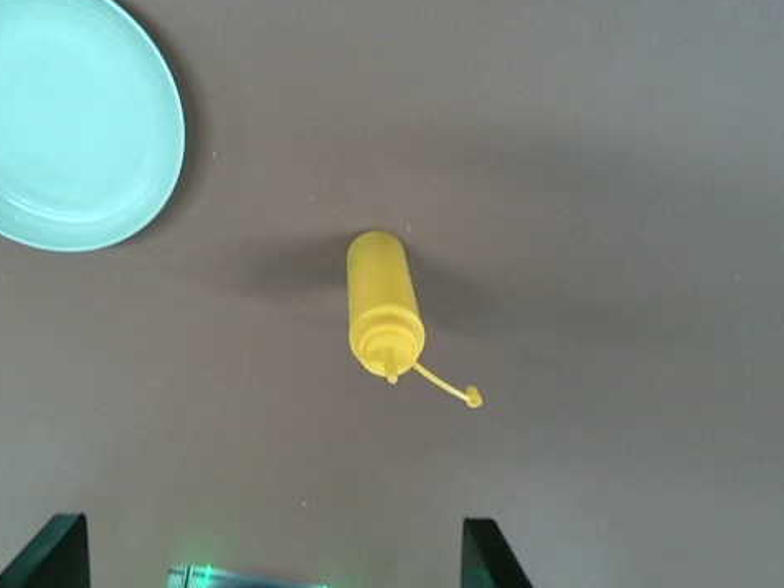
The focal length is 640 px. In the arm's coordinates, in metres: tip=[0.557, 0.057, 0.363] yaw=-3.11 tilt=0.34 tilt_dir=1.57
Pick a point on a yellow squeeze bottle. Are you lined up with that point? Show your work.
Yellow squeeze bottle: pixel (387, 331)
Where the gripper would land: (308, 170)
Error right in the image ≈ 0.050 m
Error up in the image ≈ -0.064 m
Image right, in the arm's axes = (cos(yaw), sin(yaw)) = (cos(-3.11), sin(-3.11)) = (-1.000, -0.032)
Image up, in the arm's axes = (-sin(yaw), cos(yaw)) = (0.032, -1.000)
Move = error right · image right + error up · image up = 0.050 · (-1.000, -0.032) + (-0.064) · (0.032, -1.000) = (-0.052, 0.062) m
New position = tip + move = (0.557, 0.057) + (-0.052, 0.062) = (0.505, 0.119) m
Length of the move = √((-0.052)² + 0.062²) = 0.081 m
Lined up (within 0.02 m)? 0.081 ≥ 0.02, so no
